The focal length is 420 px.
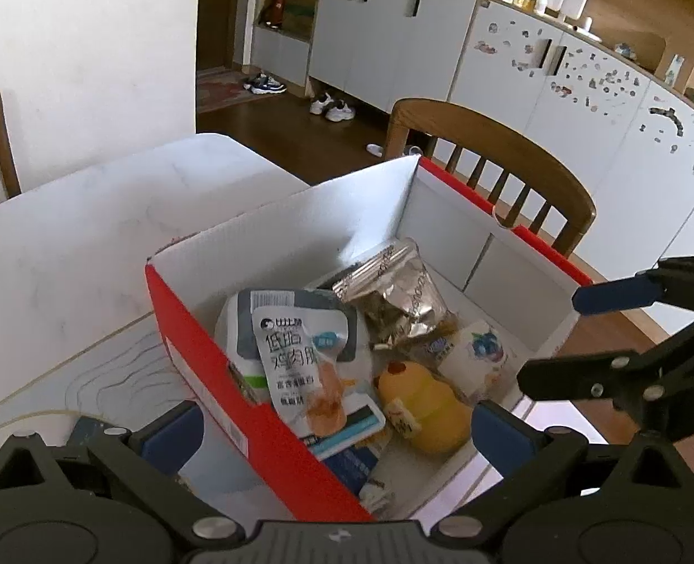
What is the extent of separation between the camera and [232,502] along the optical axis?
24.3 centimetres

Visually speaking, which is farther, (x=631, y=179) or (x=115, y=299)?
(x=631, y=179)

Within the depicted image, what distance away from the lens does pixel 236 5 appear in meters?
2.468

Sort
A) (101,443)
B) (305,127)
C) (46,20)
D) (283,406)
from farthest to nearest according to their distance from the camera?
(305,127) → (46,20) → (283,406) → (101,443)

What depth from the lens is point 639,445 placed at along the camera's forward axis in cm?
7.3

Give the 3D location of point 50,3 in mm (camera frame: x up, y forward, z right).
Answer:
(692, 642, -705)

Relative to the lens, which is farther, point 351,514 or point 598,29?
point 598,29

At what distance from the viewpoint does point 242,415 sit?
0.217 m

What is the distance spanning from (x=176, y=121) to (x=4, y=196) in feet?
1.914

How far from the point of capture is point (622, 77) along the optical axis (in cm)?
122.1

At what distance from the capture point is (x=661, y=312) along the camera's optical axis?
150.1cm

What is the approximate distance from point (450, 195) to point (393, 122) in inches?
18.78

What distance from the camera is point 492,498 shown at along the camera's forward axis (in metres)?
0.065

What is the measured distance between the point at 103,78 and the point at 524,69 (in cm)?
158.5

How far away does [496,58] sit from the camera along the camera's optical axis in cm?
158.4

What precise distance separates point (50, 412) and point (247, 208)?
298 millimetres

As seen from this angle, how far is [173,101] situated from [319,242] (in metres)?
1.058

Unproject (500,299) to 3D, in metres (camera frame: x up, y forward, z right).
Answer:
(-0.015, 0.383, 0.148)

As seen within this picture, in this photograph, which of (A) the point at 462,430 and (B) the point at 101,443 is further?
(A) the point at 462,430

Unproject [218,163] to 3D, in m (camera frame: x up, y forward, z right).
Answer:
(0.157, 0.514, -0.167)

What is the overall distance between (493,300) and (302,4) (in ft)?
8.302

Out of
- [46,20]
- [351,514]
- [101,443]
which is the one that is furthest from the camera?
[46,20]

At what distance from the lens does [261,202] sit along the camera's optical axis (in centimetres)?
46.8
